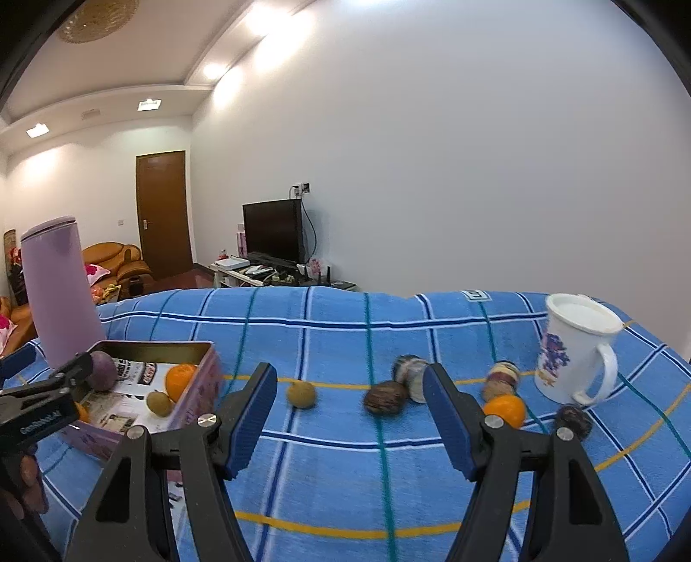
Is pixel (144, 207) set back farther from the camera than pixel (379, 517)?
Yes

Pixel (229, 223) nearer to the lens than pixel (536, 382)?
No

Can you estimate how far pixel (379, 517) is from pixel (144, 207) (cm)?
453.6

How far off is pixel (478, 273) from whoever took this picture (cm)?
111.5

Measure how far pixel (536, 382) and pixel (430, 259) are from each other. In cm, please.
108.4

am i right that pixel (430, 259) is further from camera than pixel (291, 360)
Yes

